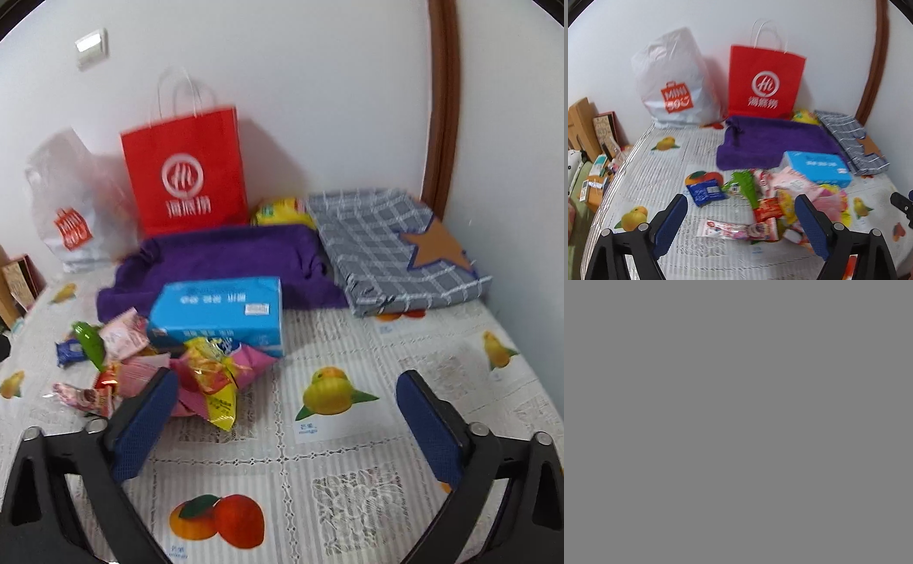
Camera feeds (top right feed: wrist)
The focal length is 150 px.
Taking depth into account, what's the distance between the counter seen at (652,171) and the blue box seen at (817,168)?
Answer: 36.3 cm.
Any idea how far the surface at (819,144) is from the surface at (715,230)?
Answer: 41.9 cm.
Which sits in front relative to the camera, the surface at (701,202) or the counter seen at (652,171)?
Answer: The surface at (701,202).
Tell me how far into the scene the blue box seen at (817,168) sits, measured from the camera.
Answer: 26.8 cm.
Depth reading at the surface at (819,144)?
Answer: 45.0 cm.
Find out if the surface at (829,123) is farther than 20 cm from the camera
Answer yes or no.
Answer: Yes.
